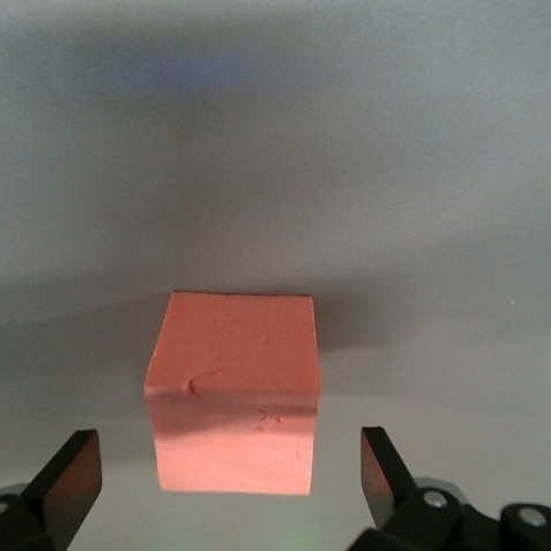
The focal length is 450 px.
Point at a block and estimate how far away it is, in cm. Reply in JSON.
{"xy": [233, 385], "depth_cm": 15.5}
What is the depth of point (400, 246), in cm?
19.2
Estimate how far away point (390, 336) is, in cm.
21.8
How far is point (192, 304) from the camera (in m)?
0.197
